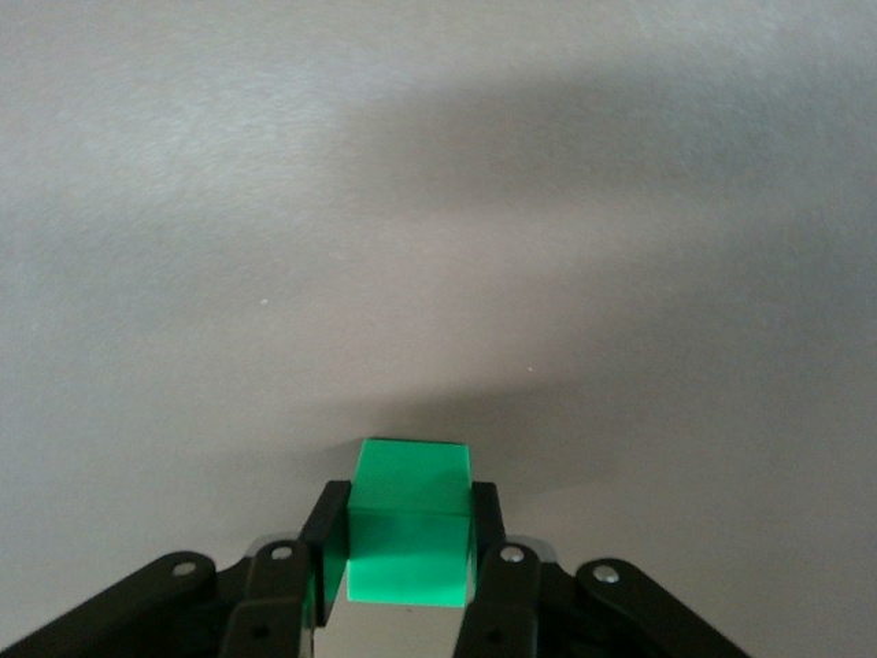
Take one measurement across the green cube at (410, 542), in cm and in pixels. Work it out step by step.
Real span ≈ 4.9 cm
Edge pixels: (409, 604), (413, 441)
Span in pixels = √((413 - 409)² + (604 - 441)²) = 163 px
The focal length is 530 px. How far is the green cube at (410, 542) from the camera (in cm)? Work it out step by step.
Distance from the camera = focal length × real span / span in pixels = 530 × 4.9 / 163 = 15.9 cm
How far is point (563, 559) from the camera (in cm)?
19.3
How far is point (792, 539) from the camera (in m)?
0.19
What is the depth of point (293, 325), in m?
0.17
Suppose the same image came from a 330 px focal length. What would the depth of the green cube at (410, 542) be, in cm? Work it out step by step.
Distance from the camera = focal length × real span / span in pixels = 330 × 4.9 / 163 = 9.9 cm
